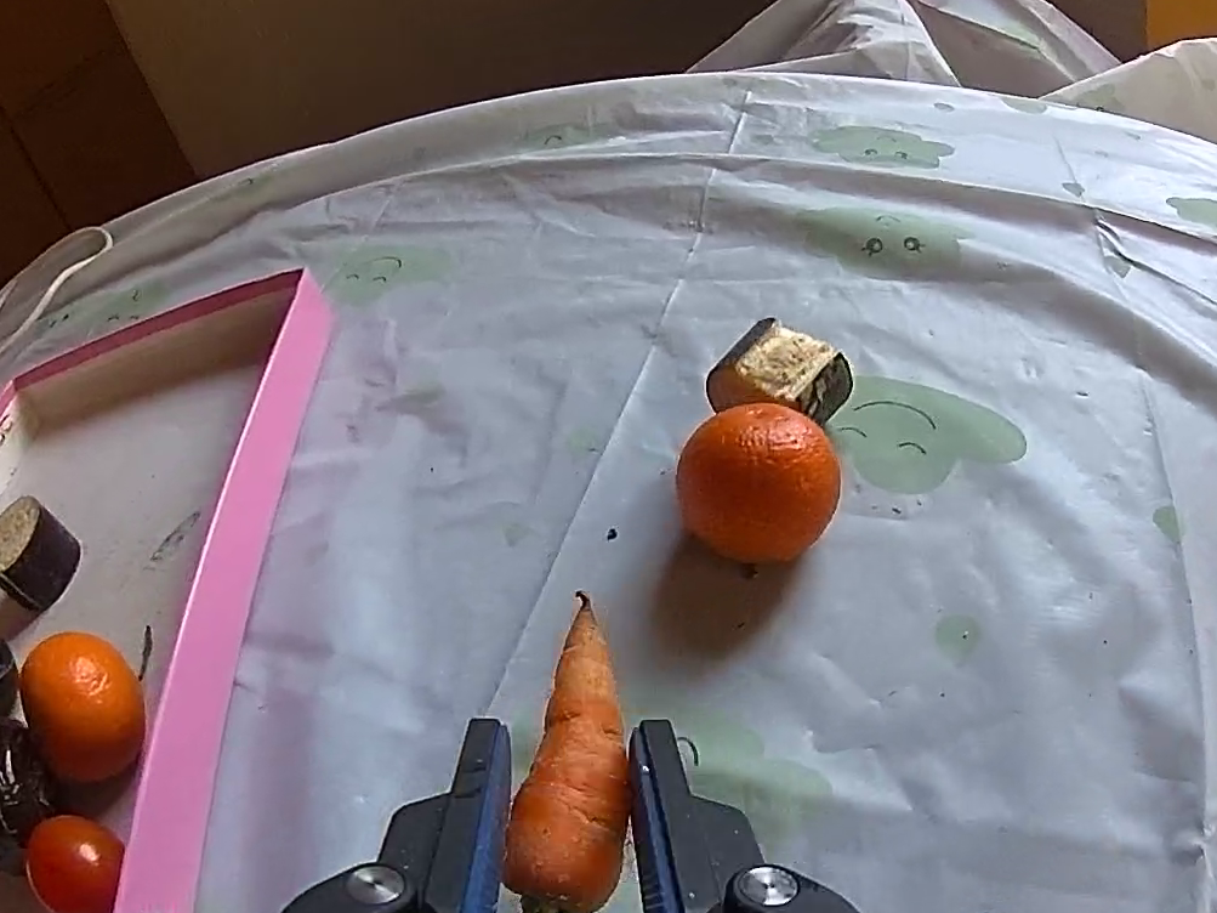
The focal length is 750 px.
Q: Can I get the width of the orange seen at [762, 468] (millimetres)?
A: 38
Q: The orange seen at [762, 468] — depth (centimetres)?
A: 16.2
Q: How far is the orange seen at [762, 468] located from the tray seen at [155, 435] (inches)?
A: 9.7
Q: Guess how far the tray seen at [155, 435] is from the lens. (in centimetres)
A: 27.9
